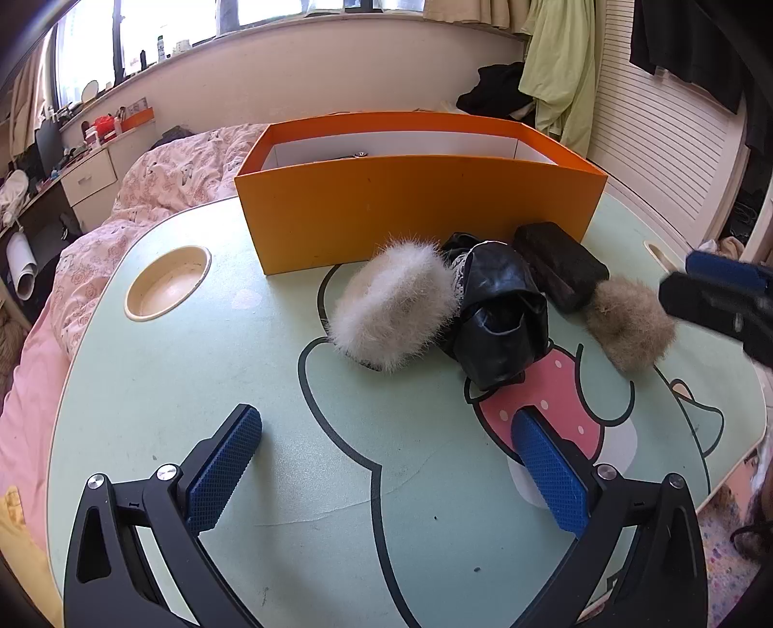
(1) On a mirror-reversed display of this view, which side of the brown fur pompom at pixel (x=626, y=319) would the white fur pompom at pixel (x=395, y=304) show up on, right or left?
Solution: right
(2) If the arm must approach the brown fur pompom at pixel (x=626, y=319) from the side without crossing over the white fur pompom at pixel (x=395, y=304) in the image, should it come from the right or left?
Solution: right
